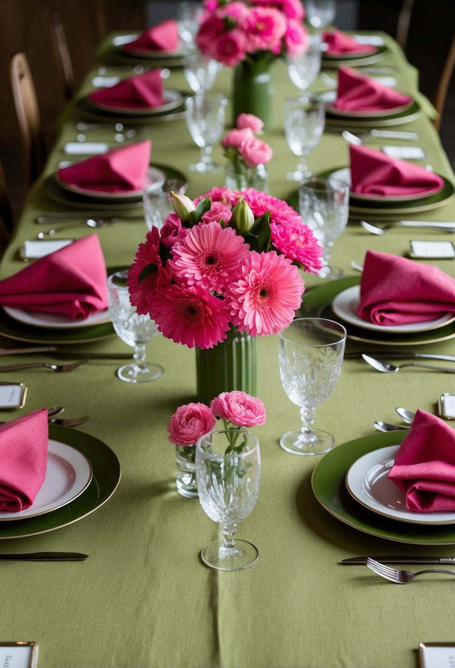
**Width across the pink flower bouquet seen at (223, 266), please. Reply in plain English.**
About 0.25m.

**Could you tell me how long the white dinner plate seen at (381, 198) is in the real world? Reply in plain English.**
Around 0.21m long.

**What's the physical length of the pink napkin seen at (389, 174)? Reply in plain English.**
That's around 0.18m.

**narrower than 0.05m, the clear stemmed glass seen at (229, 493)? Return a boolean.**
false

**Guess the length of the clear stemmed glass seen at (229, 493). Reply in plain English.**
I make the clear stemmed glass seen at (229, 493) about 0.17m.

